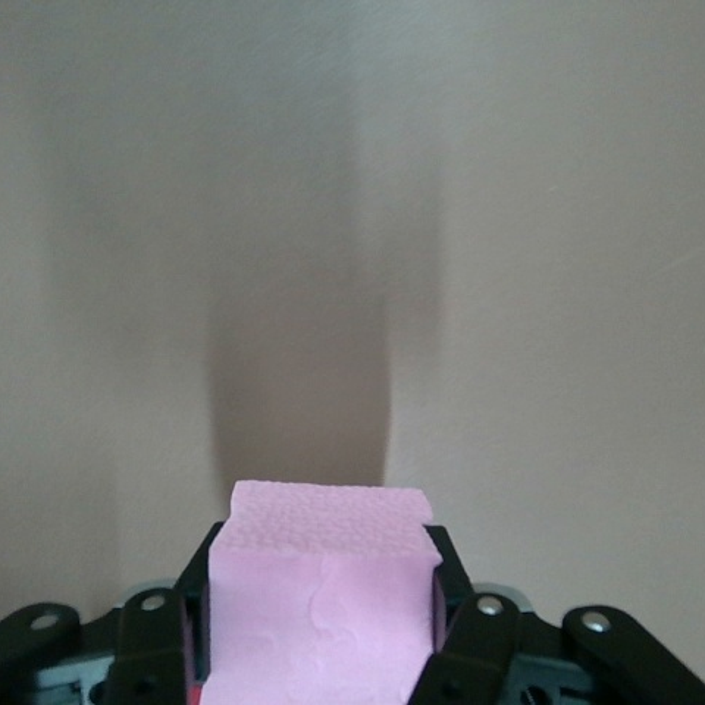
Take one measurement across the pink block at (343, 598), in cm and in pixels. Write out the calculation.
Physical size ≈ 5.0 cm
Edges: (210, 591), (431, 603)
Size in pixels = √((431 - 210)² + (603 - 591)²) = 221 px
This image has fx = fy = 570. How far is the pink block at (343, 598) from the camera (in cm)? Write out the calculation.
Depth = focal length · physical size / size in pixels = 570 · 5.0 / 221 = 12.9 cm
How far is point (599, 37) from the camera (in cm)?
21.1
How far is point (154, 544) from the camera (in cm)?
22.6
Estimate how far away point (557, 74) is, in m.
0.212
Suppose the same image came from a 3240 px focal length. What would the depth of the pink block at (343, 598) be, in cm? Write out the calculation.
Depth = focal length · physical size / size in pixels = 3240 · 5.0 / 221 = 73.3 cm
